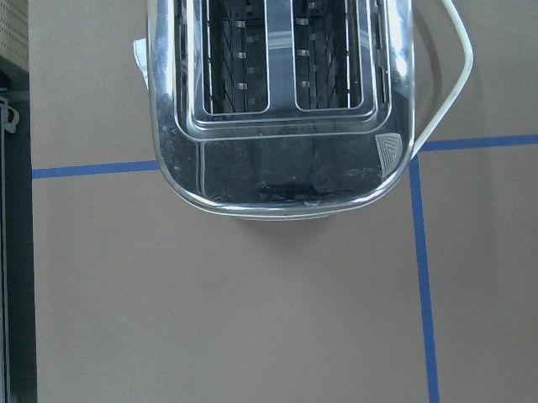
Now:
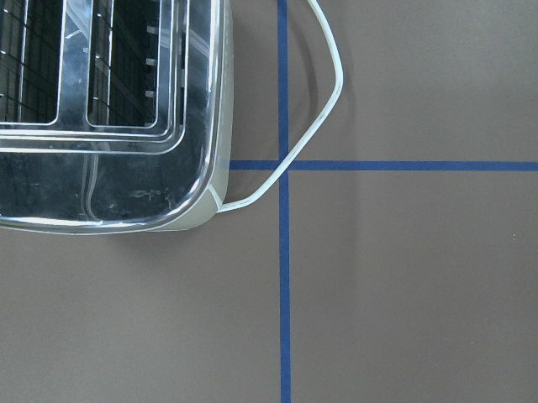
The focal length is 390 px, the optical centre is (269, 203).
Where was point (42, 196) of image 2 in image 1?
[262, 180]
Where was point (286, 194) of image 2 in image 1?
[417, 176]
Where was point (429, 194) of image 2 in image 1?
out of view
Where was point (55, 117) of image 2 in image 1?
[267, 105]
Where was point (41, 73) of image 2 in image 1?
[218, 70]
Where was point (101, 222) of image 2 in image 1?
[318, 202]
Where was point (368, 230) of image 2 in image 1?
[505, 207]
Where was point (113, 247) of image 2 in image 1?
[252, 238]
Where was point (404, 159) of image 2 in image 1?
[537, 132]
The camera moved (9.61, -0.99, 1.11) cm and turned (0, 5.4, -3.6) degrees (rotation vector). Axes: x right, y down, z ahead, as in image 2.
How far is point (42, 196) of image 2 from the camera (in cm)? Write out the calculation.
In image 1: (262, 180)
Lens distortion: small
Corrected for the turn = (262, 180) rotated by (0, -5.4, 3.6) degrees = (227, 178)
Shift in x = 227 - 42 = 185 px
Pixels from centre = 227 - 269 = -42 px
Depth = (focal length * move right - pixels from centre * move ahead) / shift = (390 * 9.61 - (-42) * 1.11) / 185 = (3747.9 - (-46.62)) / 185 = 3794.52 / 185 = 20.5 cm
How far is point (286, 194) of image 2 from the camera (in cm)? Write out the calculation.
In image 1: (417, 176)
Lens distortion: small
Corrected for the turn = (417, 176) rotated by (0, -5.4, 3.6) degrees = (378, 185)
Shift in x = 378 - 286 = 92 px
Pixels from centre = 378 - 269 = 109 px
Depth = (focal length * move right - pixels from centre * move ahead) / shift = (390 * 9.61 - 109 * 1.11) / 92 = (3747.9 - 120.99) / 92 = 3626.91 / 92 = 39.4 cm
